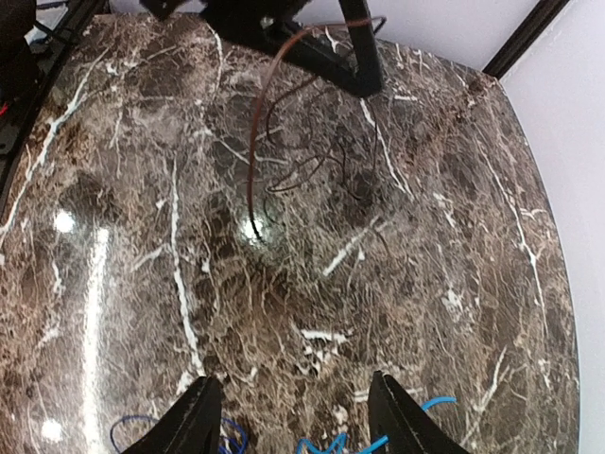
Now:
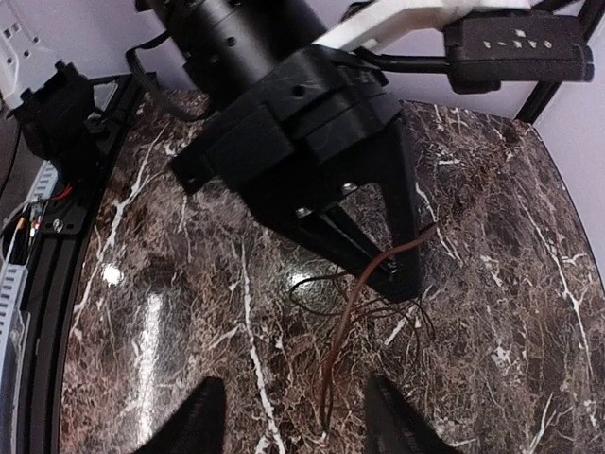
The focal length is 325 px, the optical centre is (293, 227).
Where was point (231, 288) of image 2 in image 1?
[158, 205]
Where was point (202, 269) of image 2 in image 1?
[130, 185]
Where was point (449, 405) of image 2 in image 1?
[394, 348]
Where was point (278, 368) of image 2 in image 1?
[203, 294]
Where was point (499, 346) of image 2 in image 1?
[450, 289]
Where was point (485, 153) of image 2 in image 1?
[445, 96]
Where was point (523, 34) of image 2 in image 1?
out of view
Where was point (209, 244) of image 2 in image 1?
[140, 160]
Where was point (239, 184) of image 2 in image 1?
moved
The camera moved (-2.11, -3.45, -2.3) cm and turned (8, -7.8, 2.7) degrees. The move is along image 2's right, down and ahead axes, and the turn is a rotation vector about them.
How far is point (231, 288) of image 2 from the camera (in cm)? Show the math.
Same point in image 1: (158, 205)
Lens distortion: too large to triangulate
Estimated depth ≈ 30.8 cm
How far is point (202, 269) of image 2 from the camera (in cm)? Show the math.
Same point in image 1: (130, 185)
Lens distortion: too large to triangulate
Estimated depth ≈ 31.5 cm
